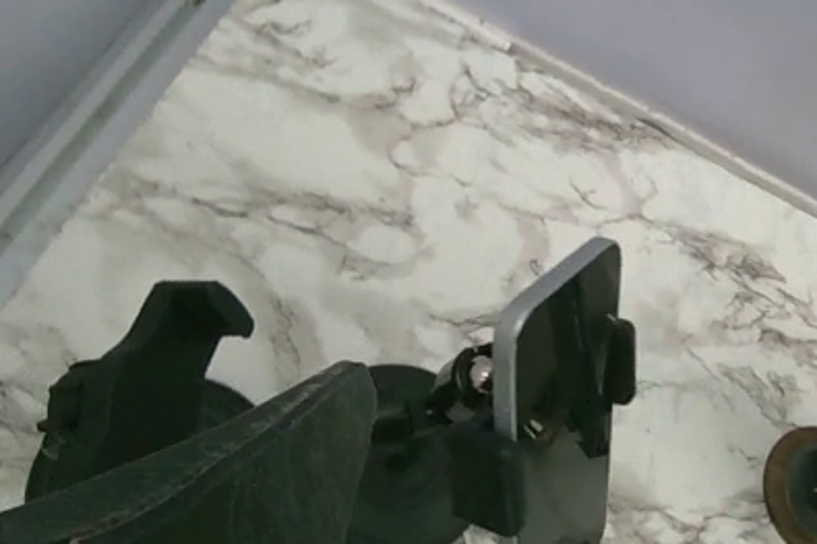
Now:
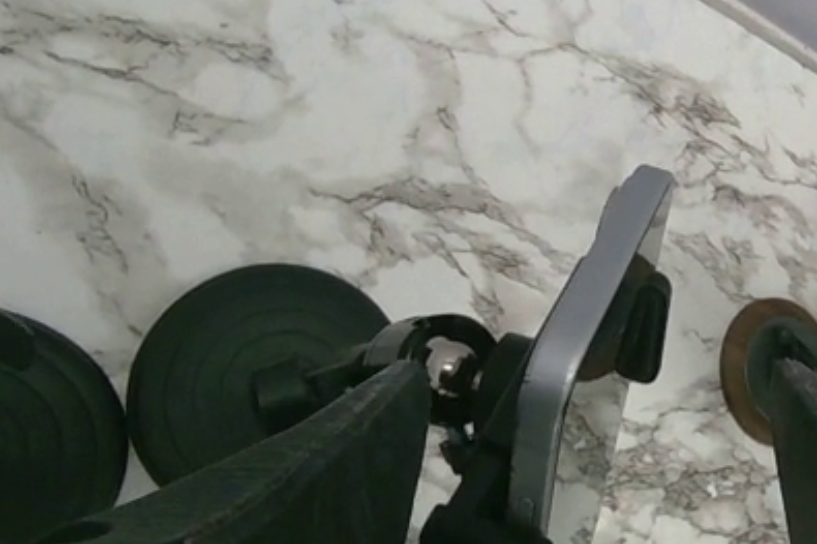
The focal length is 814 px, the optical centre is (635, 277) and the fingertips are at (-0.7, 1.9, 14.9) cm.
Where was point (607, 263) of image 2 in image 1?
[556, 275]
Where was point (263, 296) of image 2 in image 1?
[388, 386]
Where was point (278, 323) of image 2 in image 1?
[396, 406]
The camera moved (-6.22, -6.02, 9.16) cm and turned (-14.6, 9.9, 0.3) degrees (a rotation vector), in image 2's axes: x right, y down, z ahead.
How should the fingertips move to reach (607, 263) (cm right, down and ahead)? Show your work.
Match in image 1: (556, 275)
Lens distortion: small
Without the rotation = (556, 275) rotated by (14.6, -9.9, -0.3) degrees = (403, 59)
Disparity in x = 403 - 607 = -204 px
Pixels from centre = 403 - 635 = -232 px
Depth = (focal length · move right - pixels from centre · move ahead) / disparity = (814 · (-6.22) - (-232) · 9.16) / (-204) = (-5063.08 - (-2125.12)) / (-204) = -2937.96 / (-204) = 14.4 cm
Right of the camera = (x - centre x) · depth / focal length = (607 - 635) · 14.4 / 814 = -0.5 cm
Down from the camera = (y - centre y) · depth / focal length = (263 - 277) · 14.4 / 814 = -0.2 cm
Offset = (right, down, depth) - fingertips = (-0.5, -0.2, 14.4) - (-0.7, 1.9, 14.9) = (0.2, -2.1, -0.5) cm
Is that point where the fingertips would close? maybe
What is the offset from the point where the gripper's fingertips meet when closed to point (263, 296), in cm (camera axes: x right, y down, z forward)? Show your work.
Match in image 1: (388, 386)
Lens distortion: small
Without the rotation = (388, 386) rotated by (14.6, -9.9, -0.3) degrees = (224, 179)
Disparity in y = 179 - 296 = -117 px
Pixels from centre = 179 - 277 = -98 px
Depth = (focal length · move down - pixels from centre · move ahead) / disparity = (814 · (-6.02) - (-98) · 9.16) / (-117) = (-4900.28 - (-897.68)) / (-117) = -4002.6 / (-117) = 34.2 cm
Right of the camera ≈ -15.8 cm
Down from the camera ≈ 0.8 cm
Offset = (right, down, depth) - fingertips = (-15.8, 0.8, 34.2) - (-0.7, 1.9, 14.9) = (-15.1, -1.1, 19.3) cm
Is that point where the fingertips would close? no
